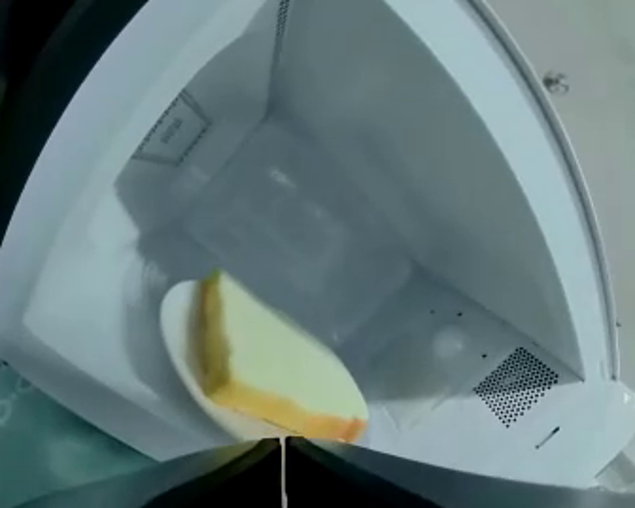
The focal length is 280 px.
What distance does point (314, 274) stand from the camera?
38.1 centimetres

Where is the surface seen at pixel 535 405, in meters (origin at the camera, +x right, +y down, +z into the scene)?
(0.164, 0.102, 0.168)

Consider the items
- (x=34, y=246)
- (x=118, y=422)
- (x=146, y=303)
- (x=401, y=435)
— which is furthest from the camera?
(x=401, y=435)

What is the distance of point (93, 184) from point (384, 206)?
313 millimetres

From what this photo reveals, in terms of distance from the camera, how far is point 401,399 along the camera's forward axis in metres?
0.254

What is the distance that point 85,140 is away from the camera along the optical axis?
6.6cm

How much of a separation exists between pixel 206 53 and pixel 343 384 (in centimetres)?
18.7

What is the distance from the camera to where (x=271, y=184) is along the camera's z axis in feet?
1.109

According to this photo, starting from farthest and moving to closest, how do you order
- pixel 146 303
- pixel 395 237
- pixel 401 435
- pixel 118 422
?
1. pixel 395 237
2. pixel 401 435
3. pixel 146 303
4. pixel 118 422

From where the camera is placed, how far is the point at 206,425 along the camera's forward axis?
11.4 cm

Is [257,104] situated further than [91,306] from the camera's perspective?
Yes

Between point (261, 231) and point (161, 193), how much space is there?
13.2cm

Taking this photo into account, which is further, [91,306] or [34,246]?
[91,306]

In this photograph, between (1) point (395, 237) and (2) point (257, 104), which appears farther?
(1) point (395, 237)

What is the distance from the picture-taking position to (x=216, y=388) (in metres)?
0.105

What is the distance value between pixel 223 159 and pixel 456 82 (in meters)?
0.265

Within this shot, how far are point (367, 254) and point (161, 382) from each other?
12.24 inches

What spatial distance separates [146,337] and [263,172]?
247mm

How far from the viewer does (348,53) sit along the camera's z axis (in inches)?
5.05

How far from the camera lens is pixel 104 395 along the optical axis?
0.090 meters

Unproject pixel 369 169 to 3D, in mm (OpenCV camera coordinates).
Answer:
(55, -89, 302)

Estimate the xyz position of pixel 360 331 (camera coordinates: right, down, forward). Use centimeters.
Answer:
(6.1, 10.7, 39.2)

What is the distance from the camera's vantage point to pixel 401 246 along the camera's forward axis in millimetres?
383
